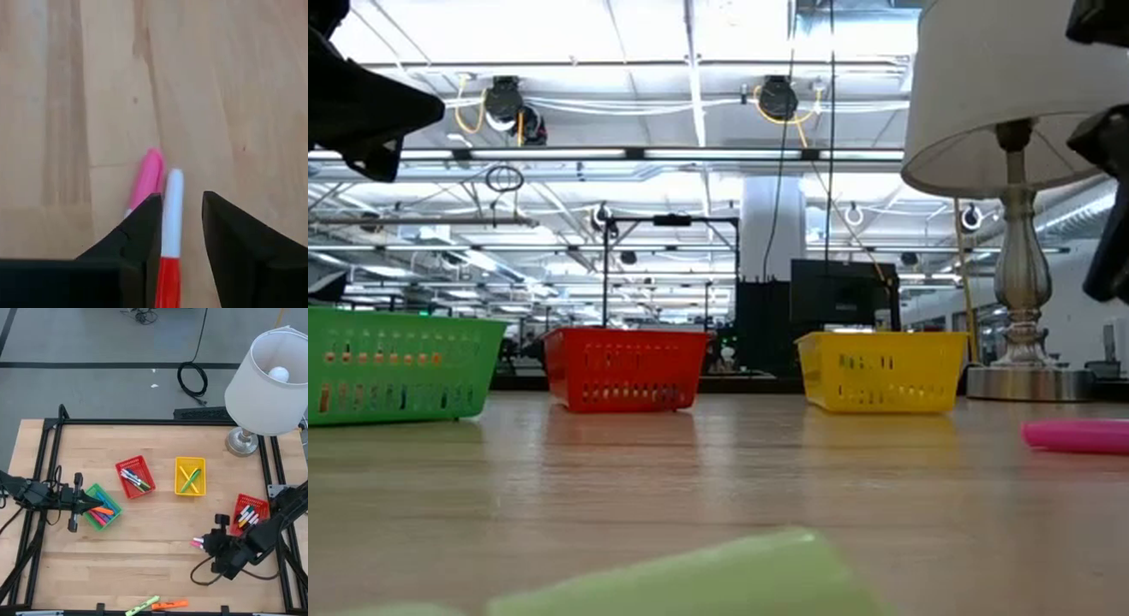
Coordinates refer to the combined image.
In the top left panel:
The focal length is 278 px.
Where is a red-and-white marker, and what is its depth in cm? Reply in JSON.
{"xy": [171, 239], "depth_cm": 14.7}
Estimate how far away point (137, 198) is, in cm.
15.9
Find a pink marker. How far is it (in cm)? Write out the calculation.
Position in the image: (144, 179)
Edges: (135, 179), (162, 187)
Apparent span = sqrt((162 - 135)^2 + (187 - 179)^2) = 28 px
Actual span ≈ 1.7 cm
Depth = focal length * actual span / apparent span = 278 * 1.7 / 28 = 16.9 cm
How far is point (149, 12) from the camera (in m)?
0.204
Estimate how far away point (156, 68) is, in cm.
19.2
